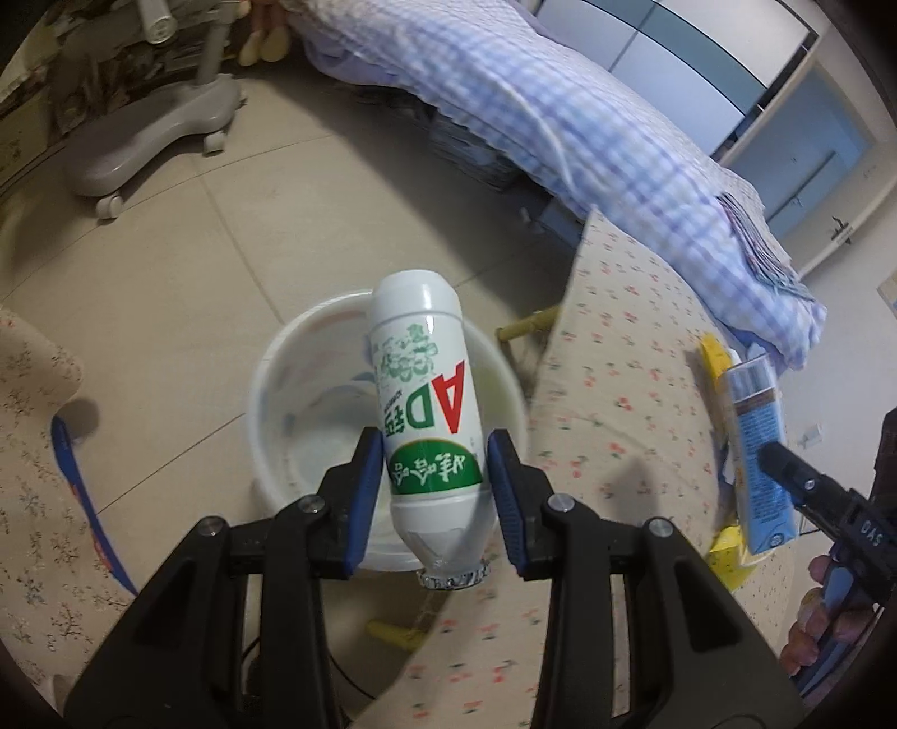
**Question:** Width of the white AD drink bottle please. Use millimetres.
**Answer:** 34 millimeters

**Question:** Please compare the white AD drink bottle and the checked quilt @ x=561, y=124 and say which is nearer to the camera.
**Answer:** The white AD drink bottle

